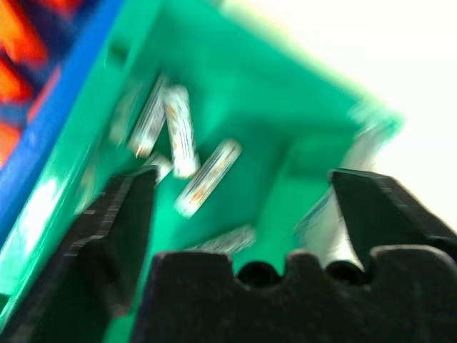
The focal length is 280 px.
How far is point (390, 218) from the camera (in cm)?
7.0
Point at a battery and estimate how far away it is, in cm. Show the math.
Location: (219, 162)
Endpoints: (180, 213), (236, 141)
Size in pixels = √((236 - 180)² + (213 - 141)²) = 91 px
Actual size ≈ 6.6 cm
Depth = focal length · actual size / size in pixels = 280 · 6.6 / 91 = 20.3 cm
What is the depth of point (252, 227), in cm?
21.9
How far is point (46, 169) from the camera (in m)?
0.095
